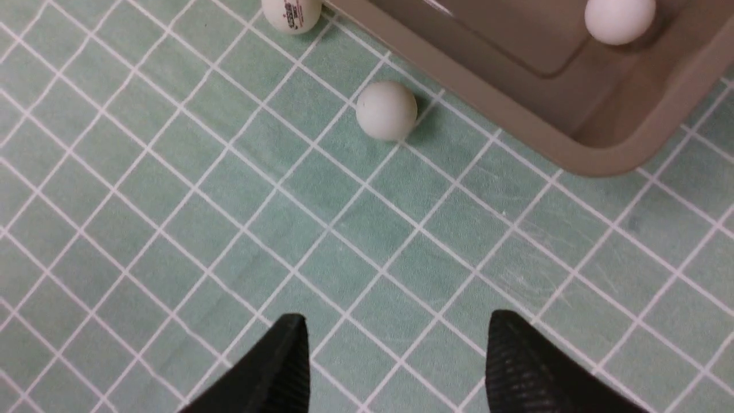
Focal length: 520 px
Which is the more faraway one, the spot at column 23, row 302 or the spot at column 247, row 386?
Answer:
the spot at column 23, row 302
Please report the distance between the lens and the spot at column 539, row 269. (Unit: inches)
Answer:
about 13.3 inches
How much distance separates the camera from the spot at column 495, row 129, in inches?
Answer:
about 13.7 inches
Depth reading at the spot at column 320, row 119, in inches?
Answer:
about 14.4 inches
